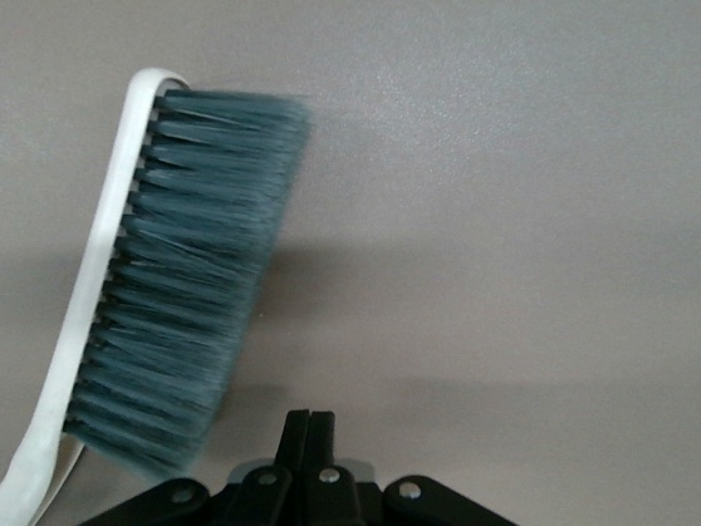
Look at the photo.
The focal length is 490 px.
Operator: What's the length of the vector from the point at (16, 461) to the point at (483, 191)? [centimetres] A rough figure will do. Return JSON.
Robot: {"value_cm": 20}
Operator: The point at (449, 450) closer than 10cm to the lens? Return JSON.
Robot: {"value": false}
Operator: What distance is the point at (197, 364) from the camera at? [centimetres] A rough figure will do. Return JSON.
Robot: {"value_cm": 16}
